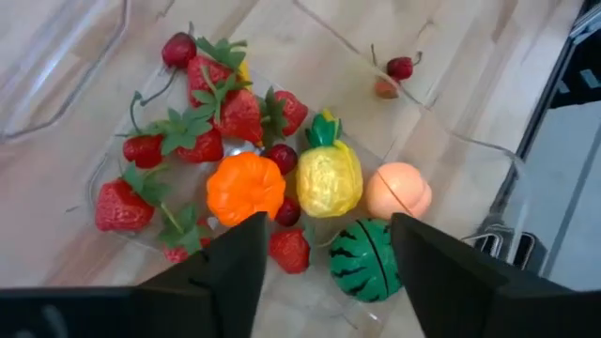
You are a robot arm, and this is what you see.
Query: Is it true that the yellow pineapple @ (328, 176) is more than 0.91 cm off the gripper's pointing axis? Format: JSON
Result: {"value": true}
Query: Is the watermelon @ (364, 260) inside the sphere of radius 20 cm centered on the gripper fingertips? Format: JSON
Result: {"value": true}
